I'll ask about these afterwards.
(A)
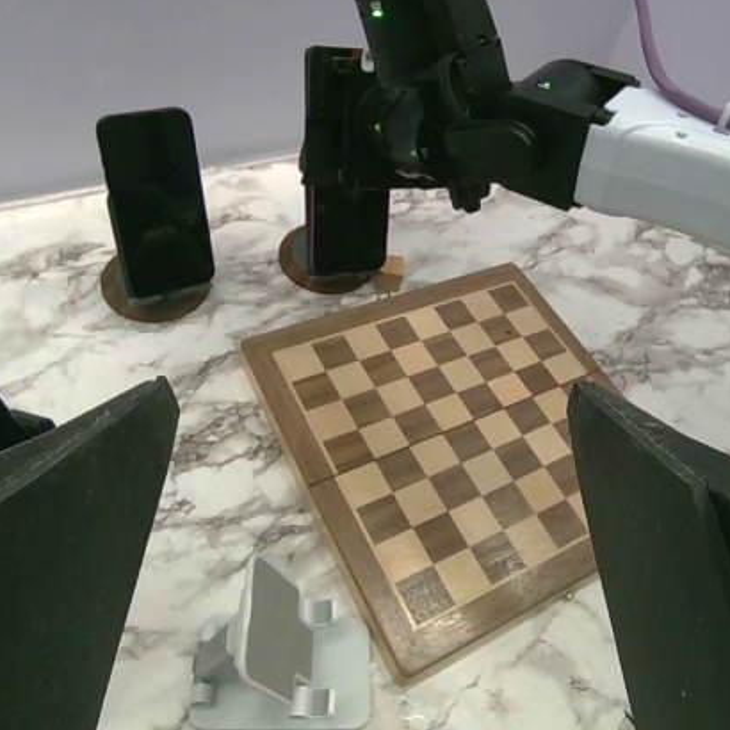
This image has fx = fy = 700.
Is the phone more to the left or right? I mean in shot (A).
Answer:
left
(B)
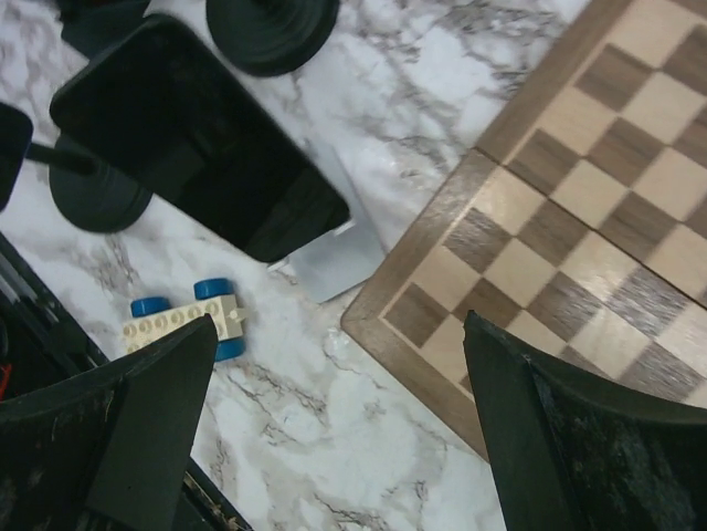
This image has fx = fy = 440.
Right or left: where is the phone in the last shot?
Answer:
left
